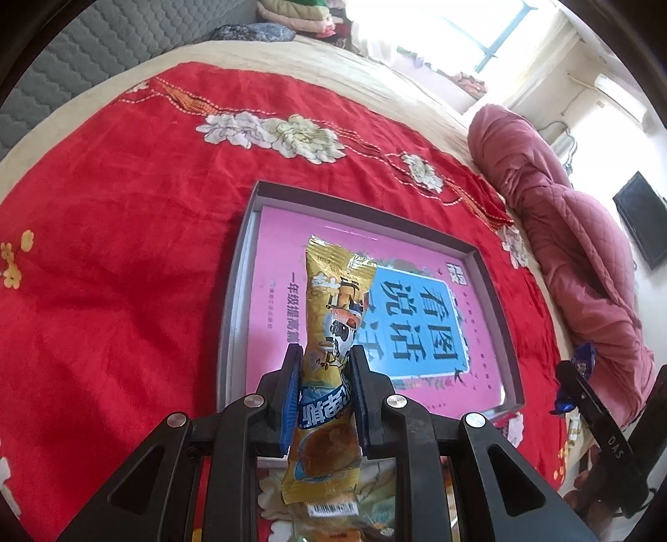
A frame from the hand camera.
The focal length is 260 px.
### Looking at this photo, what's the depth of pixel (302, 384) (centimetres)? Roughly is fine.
10

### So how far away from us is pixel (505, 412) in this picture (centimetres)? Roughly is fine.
21

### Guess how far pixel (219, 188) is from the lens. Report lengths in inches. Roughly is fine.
9

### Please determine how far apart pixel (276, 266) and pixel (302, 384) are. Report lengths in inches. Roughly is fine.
5

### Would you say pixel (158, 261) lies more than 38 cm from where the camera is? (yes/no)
No.

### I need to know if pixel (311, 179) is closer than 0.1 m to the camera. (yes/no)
No.

